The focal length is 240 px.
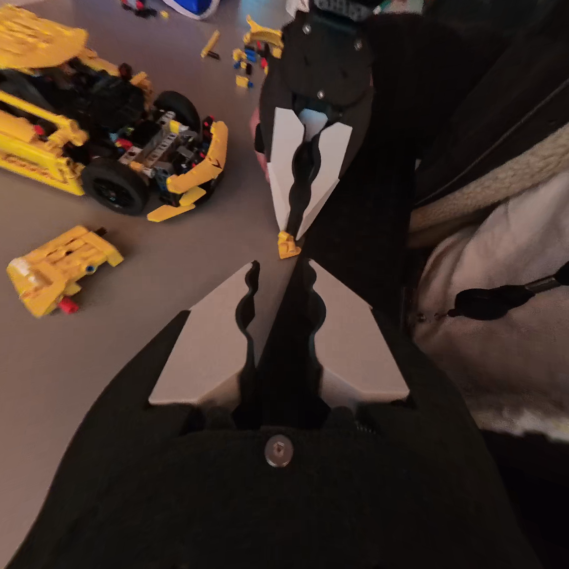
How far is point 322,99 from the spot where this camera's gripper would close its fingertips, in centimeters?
13.8

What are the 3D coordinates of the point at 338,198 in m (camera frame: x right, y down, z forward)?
(0.055, -0.089, 0.246)

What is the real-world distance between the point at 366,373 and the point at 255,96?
38.1cm

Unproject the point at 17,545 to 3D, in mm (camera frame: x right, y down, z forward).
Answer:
(-126, 123, 113)

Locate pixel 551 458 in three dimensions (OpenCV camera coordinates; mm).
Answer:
(147, 96, 131)

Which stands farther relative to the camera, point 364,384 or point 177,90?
point 177,90

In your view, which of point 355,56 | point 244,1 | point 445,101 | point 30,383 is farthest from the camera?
point 244,1

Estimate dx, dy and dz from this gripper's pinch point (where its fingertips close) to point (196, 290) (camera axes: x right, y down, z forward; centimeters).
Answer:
(-6.9, 1.9, 3.5)

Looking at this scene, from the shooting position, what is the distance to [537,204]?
19.5cm

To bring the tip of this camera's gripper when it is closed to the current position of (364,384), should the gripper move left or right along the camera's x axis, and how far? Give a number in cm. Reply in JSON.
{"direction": "right", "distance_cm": 2.2}

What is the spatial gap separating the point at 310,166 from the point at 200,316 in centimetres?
21.5

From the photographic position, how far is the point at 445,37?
0.751ft

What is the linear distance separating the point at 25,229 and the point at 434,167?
14.94 inches

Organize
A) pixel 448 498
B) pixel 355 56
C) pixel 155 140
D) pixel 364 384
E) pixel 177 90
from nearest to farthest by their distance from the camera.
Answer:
pixel 448 498, pixel 364 384, pixel 355 56, pixel 155 140, pixel 177 90

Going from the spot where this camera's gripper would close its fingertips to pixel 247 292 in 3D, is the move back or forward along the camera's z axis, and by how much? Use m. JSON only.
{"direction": "back", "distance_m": 0.049}

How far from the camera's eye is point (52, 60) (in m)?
0.156

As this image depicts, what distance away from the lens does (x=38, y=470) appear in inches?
4.92

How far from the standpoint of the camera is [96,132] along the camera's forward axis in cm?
19.1

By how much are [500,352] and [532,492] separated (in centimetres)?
8.1

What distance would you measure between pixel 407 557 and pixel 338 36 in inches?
10.42

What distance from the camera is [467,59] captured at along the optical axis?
233 millimetres

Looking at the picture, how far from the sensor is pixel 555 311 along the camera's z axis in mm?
156

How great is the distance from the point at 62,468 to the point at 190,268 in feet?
0.509

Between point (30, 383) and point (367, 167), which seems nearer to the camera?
point (30, 383)

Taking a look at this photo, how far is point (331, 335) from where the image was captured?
83 millimetres

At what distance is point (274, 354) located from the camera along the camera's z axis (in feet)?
0.537

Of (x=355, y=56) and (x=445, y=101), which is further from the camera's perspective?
(x=445, y=101)
